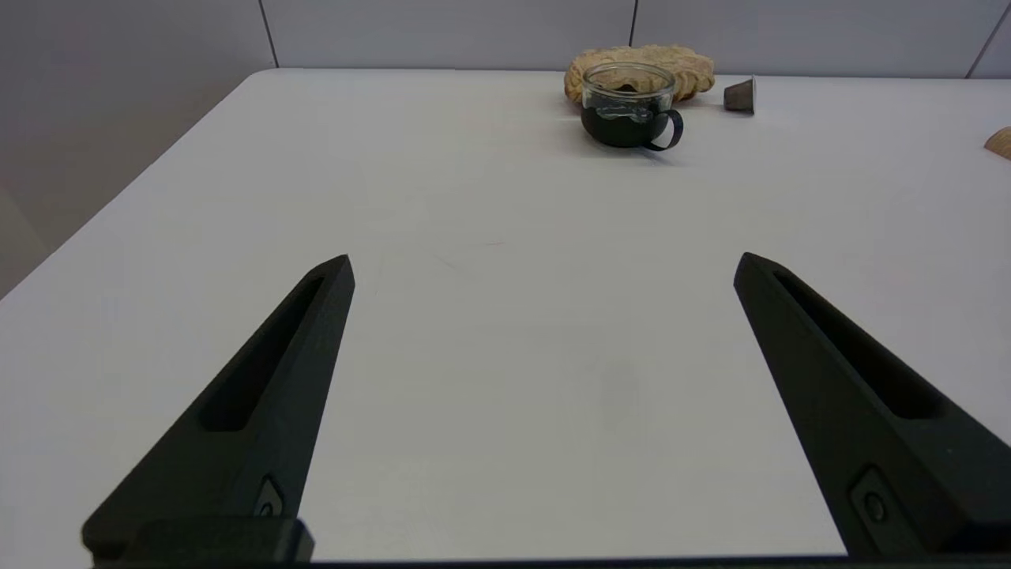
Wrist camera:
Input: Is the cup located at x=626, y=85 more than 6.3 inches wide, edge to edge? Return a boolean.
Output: False
